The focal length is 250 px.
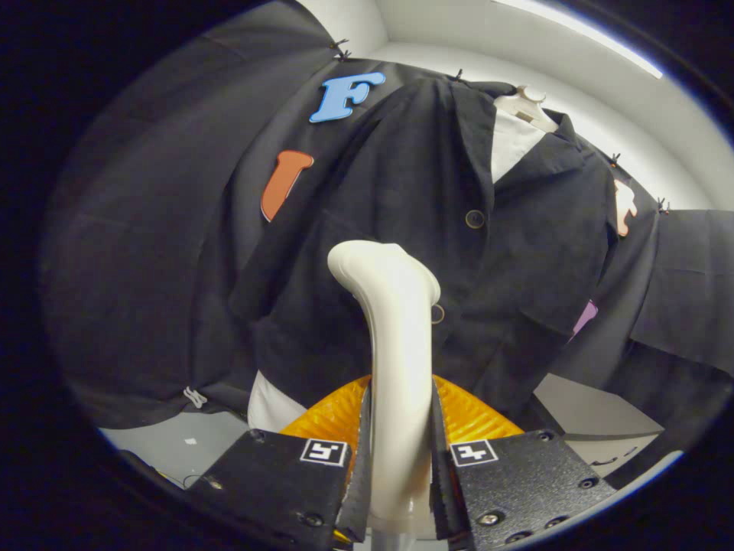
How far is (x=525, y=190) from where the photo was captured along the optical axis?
0.732 ft

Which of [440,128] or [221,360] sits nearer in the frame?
[440,128]

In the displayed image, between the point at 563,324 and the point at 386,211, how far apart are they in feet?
0.83

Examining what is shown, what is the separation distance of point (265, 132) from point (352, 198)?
76.1cm

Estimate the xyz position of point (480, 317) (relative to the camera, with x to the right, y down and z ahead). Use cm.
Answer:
(11.3, 4.9, 22.7)

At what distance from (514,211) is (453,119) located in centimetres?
16.0

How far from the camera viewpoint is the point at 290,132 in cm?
71.9

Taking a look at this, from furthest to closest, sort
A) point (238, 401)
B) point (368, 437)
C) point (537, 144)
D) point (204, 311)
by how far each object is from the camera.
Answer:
point (238, 401)
point (204, 311)
point (537, 144)
point (368, 437)

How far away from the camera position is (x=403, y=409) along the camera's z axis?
95 millimetres

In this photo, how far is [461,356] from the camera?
22.9 centimetres

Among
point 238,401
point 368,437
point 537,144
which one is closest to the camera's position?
point 368,437

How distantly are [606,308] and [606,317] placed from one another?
0.147 feet

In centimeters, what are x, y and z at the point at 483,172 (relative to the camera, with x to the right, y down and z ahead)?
(12.4, -13.3, 22.8)

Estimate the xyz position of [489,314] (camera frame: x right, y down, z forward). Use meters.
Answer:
(0.123, 0.045, 0.225)

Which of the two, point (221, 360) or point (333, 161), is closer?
point (333, 161)

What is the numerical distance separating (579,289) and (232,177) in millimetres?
978

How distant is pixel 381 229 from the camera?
244 millimetres

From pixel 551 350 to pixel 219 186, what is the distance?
958 mm

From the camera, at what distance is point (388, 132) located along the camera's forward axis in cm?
24.6

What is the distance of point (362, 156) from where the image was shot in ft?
0.81

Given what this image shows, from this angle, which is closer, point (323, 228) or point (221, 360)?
point (323, 228)

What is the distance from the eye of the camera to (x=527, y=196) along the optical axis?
223 mm

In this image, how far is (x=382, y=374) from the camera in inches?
4.44
